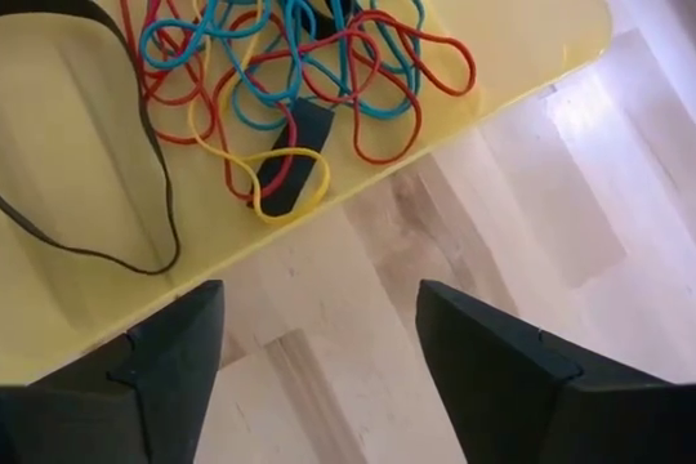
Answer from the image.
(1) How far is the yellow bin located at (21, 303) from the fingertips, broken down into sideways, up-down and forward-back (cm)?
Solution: That's 12.1 centimetres to the left, 3.2 centimetres down and 5.4 centimetres forward.
